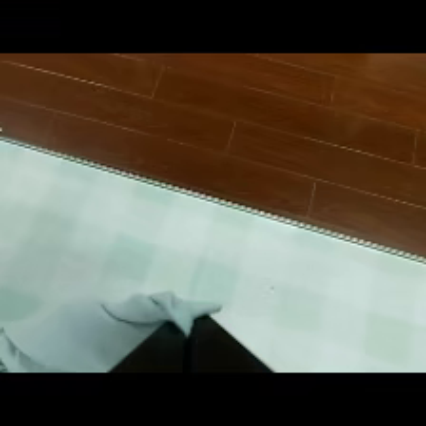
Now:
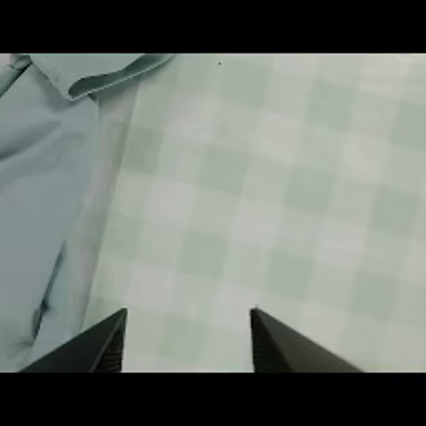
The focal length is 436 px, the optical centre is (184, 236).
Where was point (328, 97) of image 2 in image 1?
[391, 324]
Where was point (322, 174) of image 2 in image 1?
out of view
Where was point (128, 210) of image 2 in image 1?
out of view
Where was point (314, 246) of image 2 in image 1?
out of view
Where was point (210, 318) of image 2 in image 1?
out of view
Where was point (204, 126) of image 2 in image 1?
[261, 343]
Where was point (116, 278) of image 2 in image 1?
out of view
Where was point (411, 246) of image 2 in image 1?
out of view
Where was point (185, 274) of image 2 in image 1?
out of view
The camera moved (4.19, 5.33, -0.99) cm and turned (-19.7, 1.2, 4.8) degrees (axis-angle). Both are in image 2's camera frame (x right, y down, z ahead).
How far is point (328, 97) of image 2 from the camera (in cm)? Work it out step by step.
Same point in image 1: (391, 324)
Lens distortion: small
Without the rotation = (391, 324) rotated by (19.7, -1.2, -4.8) degrees = (380, 155)
Shift in y = 155 - 97 = 58 px
Pixels from centre = 155 - 236 = -81 px
Depth = (focal length · move down - pixels from centre · move ahead) / shift = (436 · 5.33 - (-81) · (-0.99)) / 58 = (2323.88 - 80.19) / 58 = 2243.69 / 58 = 38.7 cm
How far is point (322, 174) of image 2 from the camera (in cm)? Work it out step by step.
Same point in image 1: out of view, so can't triangulate
Depth ≈ 38.9 cm
